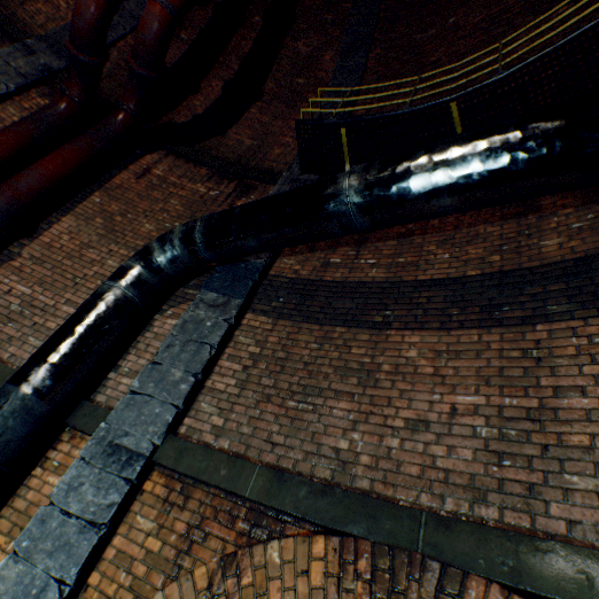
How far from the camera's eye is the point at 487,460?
8.89 ft

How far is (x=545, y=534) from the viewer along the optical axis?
2.29m

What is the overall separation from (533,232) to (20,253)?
658 cm

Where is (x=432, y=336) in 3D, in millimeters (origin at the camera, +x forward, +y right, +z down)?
(3703, 1308, 365)

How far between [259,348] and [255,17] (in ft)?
28.7

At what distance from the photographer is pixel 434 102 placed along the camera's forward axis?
199 inches

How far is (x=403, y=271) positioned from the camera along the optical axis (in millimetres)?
4563

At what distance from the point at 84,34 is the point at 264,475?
256 inches

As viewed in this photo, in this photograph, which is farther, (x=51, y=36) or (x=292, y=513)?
(x=51, y=36)

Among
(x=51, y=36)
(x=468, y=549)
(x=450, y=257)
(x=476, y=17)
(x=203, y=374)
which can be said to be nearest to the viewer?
(x=468, y=549)

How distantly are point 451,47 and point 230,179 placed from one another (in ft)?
17.6

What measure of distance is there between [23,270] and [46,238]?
0.62 metres

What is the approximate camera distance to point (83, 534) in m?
3.04

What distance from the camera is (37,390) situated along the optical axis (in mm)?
3495

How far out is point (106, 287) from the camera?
169 inches

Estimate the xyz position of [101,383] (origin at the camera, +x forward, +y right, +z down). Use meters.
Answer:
(4.19, -2.29, 0.97)

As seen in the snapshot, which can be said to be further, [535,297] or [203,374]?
[203,374]

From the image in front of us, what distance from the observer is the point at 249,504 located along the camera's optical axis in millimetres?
3159

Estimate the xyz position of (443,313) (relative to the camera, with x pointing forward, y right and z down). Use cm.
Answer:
(385, 148, 14)

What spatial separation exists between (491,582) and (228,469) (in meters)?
2.06

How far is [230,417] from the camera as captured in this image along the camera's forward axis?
12.4 feet

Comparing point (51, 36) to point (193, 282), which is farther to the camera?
point (51, 36)

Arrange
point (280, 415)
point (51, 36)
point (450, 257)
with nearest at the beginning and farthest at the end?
point (280, 415)
point (450, 257)
point (51, 36)
